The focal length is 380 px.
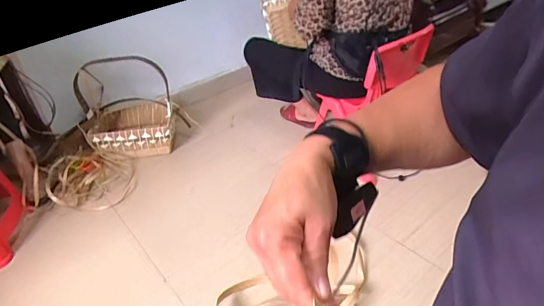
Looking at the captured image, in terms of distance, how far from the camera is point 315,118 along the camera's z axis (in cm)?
156.0

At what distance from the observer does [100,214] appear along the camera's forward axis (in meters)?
1.297

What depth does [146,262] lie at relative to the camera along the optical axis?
1.132 m

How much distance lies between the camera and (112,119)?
1.613 m

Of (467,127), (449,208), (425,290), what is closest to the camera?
(467,127)

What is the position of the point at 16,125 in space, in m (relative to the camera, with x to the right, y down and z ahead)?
(-1.013, -0.110, 1.521)

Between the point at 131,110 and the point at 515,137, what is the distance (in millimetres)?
1569

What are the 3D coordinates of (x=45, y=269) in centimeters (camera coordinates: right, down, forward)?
(-64.2, 33.0, 108.5)

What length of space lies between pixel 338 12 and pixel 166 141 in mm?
813

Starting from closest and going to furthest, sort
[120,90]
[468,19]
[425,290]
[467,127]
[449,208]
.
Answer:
[467,127], [425,290], [449,208], [120,90], [468,19]

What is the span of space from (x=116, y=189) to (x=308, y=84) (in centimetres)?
78.7

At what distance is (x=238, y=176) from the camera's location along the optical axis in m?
1.509

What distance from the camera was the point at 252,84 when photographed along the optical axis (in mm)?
1714

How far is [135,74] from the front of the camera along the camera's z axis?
1.501 metres

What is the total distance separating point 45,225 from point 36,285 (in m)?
0.274

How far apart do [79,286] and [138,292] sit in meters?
0.161

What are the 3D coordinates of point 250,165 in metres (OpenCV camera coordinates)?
(-0.082, 0.050, 1.492)

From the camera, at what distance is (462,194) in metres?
1.166

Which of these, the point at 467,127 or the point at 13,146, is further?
the point at 13,146

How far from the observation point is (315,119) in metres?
1.565

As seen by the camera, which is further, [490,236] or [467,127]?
[467,127]

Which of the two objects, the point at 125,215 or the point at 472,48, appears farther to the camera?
the point at 125,215

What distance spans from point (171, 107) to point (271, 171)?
50.7 centimetres
